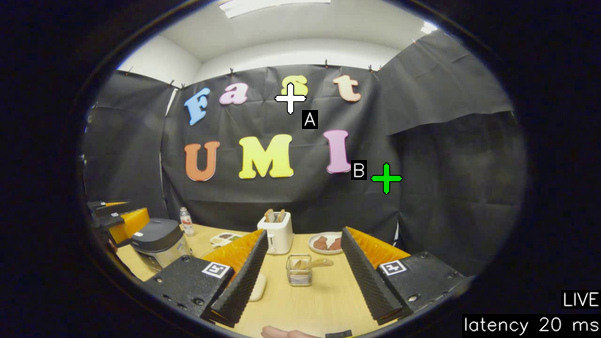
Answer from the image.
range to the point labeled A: 88 centimetres
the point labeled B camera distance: 83 centimetres
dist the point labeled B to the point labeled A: 86 centimetres
